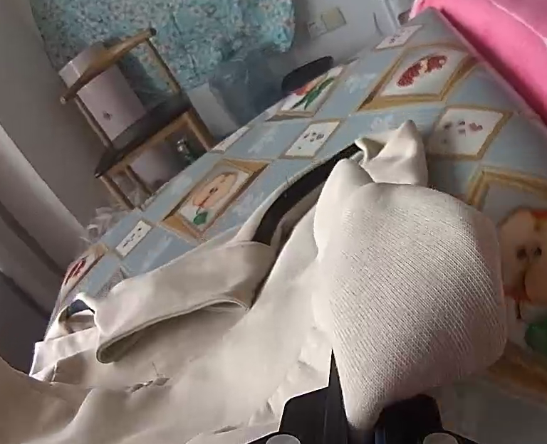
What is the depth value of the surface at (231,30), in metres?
Approx. 1.840m
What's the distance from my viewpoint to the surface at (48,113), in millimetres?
Approx. 1751mm
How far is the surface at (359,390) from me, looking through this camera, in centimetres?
Approx. 8.6cm
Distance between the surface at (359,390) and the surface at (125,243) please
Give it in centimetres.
Approx. 49.4cm
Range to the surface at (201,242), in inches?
Approx. 17.3in
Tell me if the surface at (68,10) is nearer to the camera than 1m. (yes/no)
No
